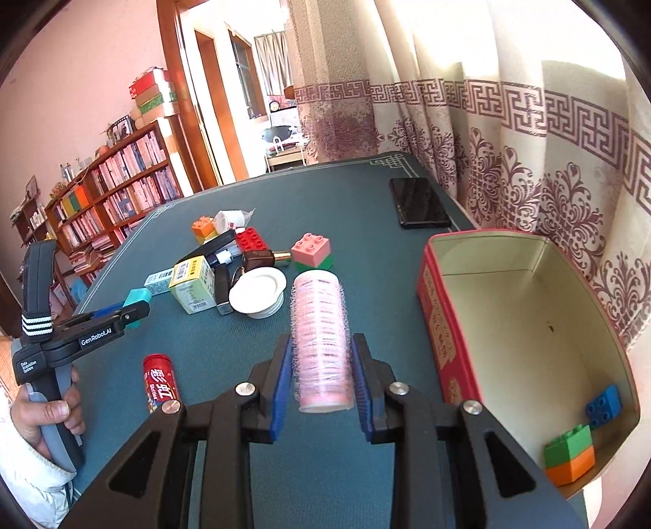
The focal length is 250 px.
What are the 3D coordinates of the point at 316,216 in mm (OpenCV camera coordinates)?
(-8, -103, 405)

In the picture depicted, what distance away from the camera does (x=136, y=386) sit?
0.216 metres

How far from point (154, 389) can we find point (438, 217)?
41.2 cm

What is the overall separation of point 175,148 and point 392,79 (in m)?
1.282

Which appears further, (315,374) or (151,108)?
(151,108)

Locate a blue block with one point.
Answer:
(604,407)

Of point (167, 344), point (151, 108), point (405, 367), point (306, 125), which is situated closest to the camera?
point (405, 367)

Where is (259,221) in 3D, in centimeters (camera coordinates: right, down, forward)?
(-11.0, -10.1, 42.9)

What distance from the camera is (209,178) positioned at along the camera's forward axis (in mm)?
1435

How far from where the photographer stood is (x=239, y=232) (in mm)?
340

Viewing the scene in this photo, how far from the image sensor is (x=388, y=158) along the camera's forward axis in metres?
0.554

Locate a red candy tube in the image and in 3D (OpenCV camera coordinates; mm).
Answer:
[161, 383], at (-154, 101, 191)

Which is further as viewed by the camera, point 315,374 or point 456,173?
point 456,173

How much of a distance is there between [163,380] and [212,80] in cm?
257.1

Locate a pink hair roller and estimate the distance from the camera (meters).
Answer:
[322, 342], 0.109 meters

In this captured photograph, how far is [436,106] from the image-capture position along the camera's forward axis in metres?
0.302

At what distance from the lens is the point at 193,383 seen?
0.216m

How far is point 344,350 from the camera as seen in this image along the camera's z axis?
0.111 metres

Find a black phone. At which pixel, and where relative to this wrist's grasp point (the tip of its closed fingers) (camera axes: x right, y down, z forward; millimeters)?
(419, 202), offset (158, -159, 240)

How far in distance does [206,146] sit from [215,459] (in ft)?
5.471

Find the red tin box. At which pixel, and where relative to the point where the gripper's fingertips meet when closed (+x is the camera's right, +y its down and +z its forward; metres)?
(444, 326), offset (0.091, -0.001, 0.040)

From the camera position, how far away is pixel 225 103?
1.907 meters
